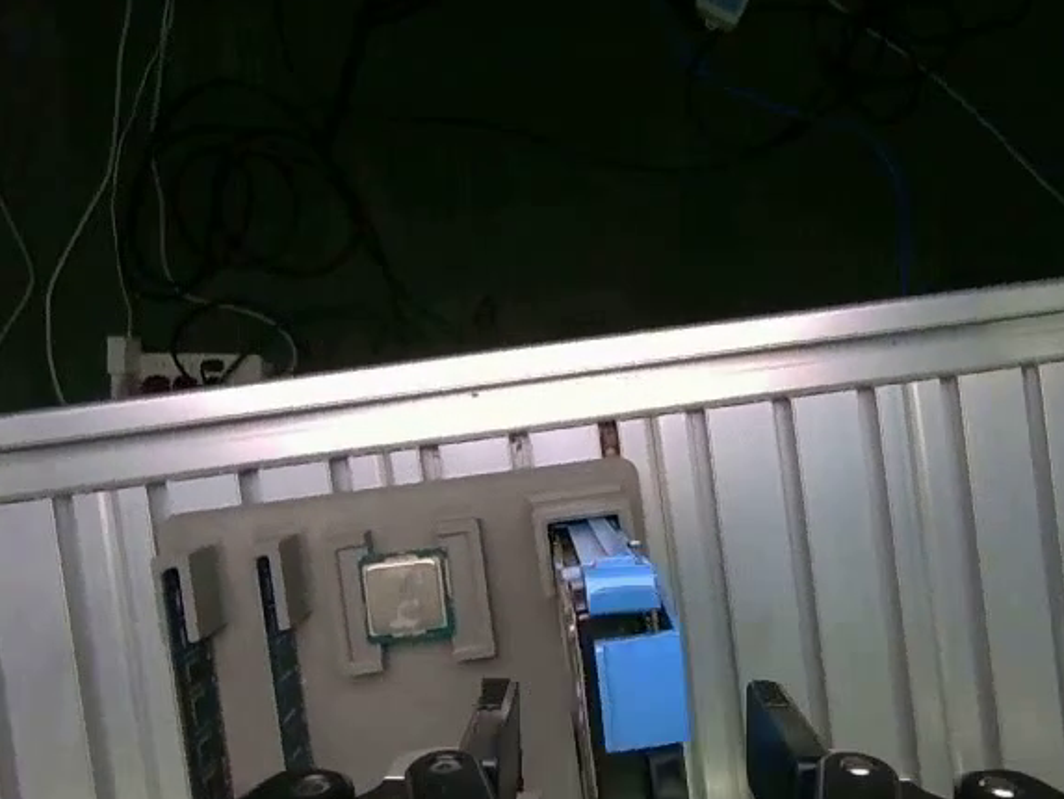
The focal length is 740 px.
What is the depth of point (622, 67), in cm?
114.9
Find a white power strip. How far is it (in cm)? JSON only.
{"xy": [138, 372], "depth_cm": 111.1}
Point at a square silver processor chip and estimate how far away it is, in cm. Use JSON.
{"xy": [407, 604], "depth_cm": 30.5}
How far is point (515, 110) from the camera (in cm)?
113.9
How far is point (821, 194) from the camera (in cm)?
117.6
